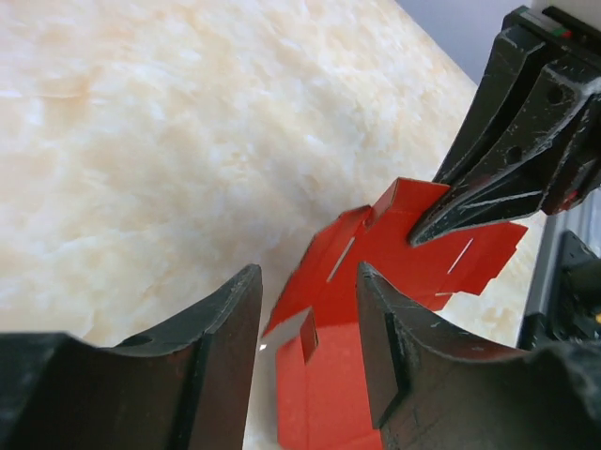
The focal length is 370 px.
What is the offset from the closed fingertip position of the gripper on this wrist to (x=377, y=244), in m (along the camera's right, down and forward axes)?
(0.043, -0.008, 0.071)

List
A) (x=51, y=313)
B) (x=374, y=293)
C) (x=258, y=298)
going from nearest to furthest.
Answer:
(x=374, y=293)
(x=258, y=298)
(x=51, y=313)

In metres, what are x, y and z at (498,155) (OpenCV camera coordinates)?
(0.098, -0.036, 0.185)

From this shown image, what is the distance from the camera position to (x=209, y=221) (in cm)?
28.5

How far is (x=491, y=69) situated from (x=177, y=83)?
0.844 ft

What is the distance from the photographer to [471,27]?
24.37 inches

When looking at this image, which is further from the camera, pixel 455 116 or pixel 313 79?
pixel 455 116

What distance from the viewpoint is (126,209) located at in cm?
25.9

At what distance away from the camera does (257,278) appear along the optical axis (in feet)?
0.444

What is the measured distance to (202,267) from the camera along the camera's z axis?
0.876 feet

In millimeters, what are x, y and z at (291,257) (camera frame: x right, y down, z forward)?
(-11, 26, 306)

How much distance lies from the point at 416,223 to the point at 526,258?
0.331 m

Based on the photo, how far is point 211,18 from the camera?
382 mm

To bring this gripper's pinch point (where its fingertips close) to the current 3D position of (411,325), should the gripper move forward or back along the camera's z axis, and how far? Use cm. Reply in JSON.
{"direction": "back", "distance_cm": 6.6}

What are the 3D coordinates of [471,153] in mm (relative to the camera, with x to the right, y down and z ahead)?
(90, -39, 198)

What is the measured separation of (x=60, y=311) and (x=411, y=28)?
61.8 cm

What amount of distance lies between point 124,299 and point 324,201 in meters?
0.190

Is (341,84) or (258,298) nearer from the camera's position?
(258,298)

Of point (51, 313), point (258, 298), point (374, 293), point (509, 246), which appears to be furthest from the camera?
point (509, 246)

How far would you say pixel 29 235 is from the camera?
224 mm

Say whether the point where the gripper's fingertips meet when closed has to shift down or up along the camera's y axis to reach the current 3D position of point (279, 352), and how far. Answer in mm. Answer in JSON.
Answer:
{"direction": "down", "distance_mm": 68}

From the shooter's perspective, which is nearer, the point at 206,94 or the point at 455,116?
the point at 206,94

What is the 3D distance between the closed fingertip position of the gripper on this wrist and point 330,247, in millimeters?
71

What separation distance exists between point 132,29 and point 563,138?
1.137ft

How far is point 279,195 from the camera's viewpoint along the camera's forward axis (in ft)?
1.072

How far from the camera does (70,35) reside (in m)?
0.296
